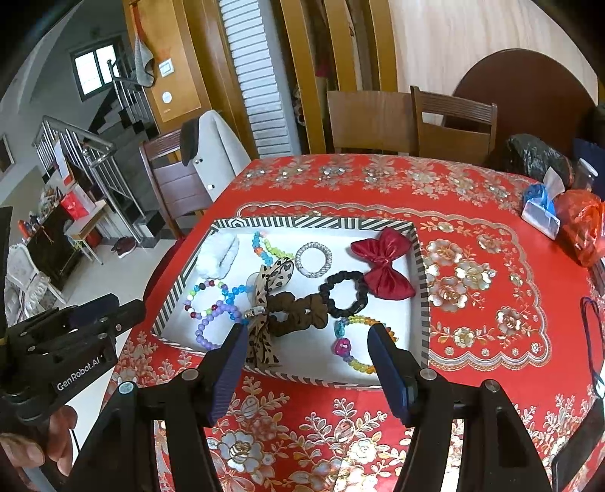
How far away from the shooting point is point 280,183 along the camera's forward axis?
50.7 cm

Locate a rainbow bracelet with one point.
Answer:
[359,341]

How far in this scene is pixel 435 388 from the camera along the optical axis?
0.07 meters

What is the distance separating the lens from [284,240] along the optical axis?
36.8 centimetres

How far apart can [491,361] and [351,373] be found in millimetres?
175

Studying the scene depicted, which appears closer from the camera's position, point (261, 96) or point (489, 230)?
point (489, 230)

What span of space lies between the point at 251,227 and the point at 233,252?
5.4cm

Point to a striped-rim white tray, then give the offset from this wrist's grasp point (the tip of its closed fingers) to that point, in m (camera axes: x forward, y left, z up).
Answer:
(303, 222), offset (0.223, 0.004, 0.107)

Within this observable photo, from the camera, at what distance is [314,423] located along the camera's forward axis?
0.648 ft

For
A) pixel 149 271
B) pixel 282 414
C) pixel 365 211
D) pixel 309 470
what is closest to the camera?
pixel 309 470

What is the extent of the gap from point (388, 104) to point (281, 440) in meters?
1.04

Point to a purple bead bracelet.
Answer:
(212, 322)

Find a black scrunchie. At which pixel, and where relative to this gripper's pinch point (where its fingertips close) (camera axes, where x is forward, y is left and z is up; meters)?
(342, 293), offset (0.162, -0.046, 0.005)

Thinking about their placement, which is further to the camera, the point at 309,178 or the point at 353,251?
the point at 309,178

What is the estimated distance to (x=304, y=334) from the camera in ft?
0.86

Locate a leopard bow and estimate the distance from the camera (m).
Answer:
(275, 276), 0.255 m

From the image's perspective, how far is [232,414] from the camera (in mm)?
212

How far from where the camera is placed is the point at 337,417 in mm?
199

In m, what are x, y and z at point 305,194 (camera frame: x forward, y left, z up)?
(0.458, -0.001, 0.150)

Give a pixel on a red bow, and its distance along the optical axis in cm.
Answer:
(384, 265), 28.4 cm

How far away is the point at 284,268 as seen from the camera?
0.26m

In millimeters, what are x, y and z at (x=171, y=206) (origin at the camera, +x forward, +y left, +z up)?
(917, 611, 287)

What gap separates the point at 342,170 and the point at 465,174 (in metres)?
0.32
